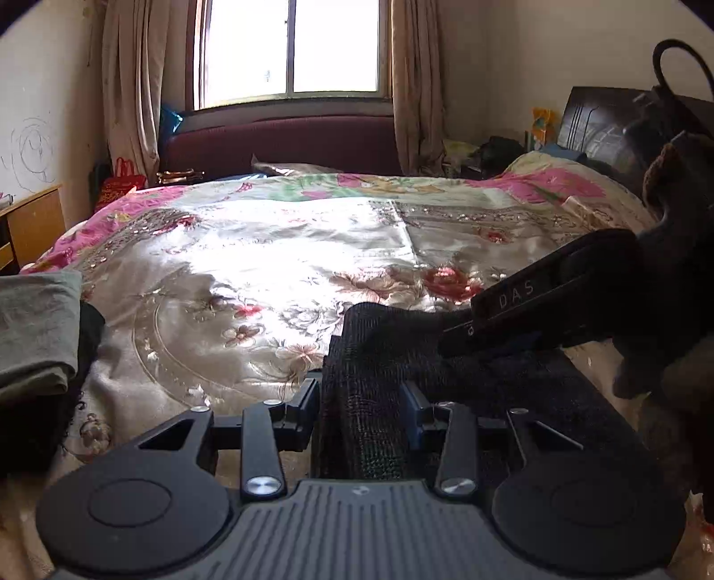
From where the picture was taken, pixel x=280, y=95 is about 2.00m away.
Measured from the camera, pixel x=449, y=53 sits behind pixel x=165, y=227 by 1.17m.
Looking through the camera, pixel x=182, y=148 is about 1.82m away.
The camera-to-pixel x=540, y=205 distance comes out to 0.84m.
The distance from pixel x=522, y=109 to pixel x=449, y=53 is 0.68m.
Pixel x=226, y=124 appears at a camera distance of 1.91m.
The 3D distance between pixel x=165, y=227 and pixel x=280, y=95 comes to 1.95m.
